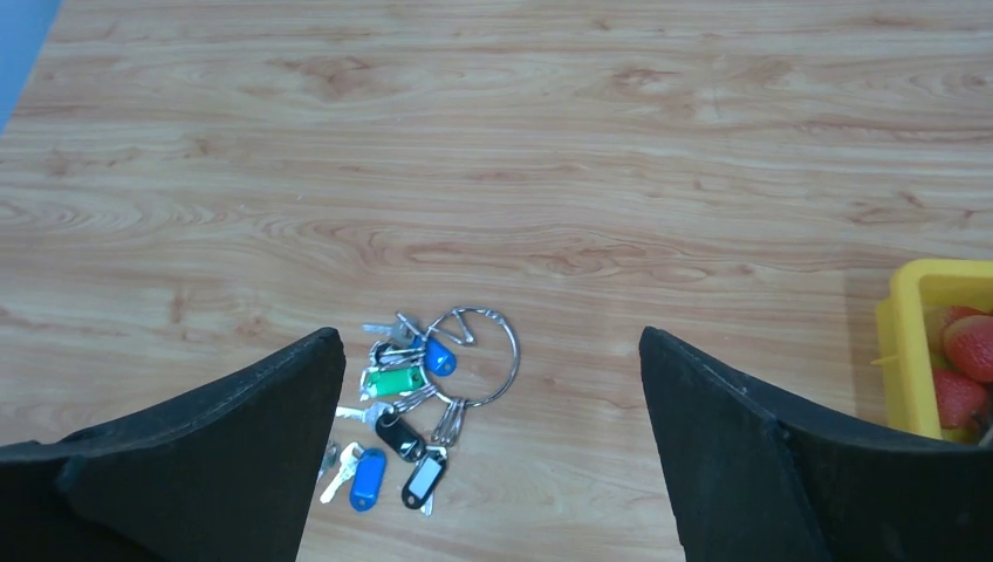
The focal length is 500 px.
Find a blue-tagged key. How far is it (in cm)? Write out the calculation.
Location: (370, 471)
Edge pixels: (359, 511), (376, 449)
Size in pixels = sqrt((376 - 359)**2 + (511 - 449)**2) = 64 px
True size ~ 5.0 cm
Depth = focal length * true size / size in pixels = 500 * 5.0 / 64 = 39.1 cm
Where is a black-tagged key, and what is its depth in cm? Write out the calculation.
Location: (395, 430)
Edge pixels: (379, 416), (422, 458)
Size in pixels = sqrt((422 - 379)**2 + (458 - 416)**2) = 60 px
True size ~ 4.9 cm
Depth = focal length * true size / size in pixels = 500 * 4.9 / 60 = 40.8 cm
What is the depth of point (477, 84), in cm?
50.4
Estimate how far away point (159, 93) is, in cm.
58.0
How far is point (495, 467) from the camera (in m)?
0.39
